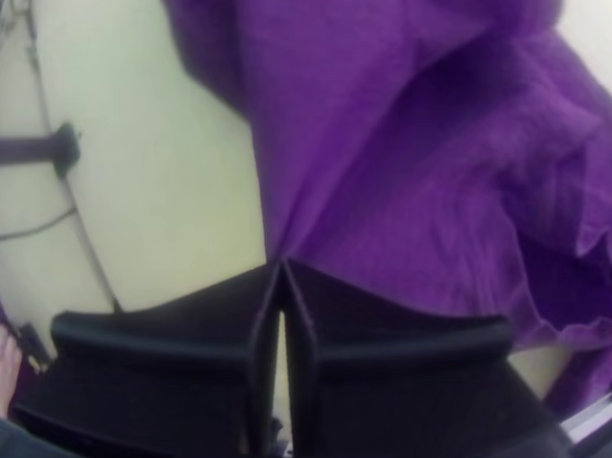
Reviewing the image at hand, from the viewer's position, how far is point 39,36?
26.0 cm

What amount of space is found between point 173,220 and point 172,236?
1.4cm

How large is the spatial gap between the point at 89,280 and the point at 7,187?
0.729 feet

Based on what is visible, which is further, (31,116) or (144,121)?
(31,116)

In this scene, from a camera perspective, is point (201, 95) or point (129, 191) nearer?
point (201, 95)

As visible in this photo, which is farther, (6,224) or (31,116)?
(6,224)

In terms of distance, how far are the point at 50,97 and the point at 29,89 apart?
0.065 metres

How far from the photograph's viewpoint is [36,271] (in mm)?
350

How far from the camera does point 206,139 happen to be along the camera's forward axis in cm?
24.2

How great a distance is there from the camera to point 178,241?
27.0 centimetres

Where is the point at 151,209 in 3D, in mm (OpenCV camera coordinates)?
(-135, -15, 269)

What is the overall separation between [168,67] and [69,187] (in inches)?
7.02

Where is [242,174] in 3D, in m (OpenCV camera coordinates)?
(-0.048, -0.040, 0.243)

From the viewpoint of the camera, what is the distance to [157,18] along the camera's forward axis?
0.741ft

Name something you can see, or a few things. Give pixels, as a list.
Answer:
- t-shirt (418,182)

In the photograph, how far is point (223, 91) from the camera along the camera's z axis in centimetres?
22.8

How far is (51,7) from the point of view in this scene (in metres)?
0.248

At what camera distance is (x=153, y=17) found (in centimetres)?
22.6
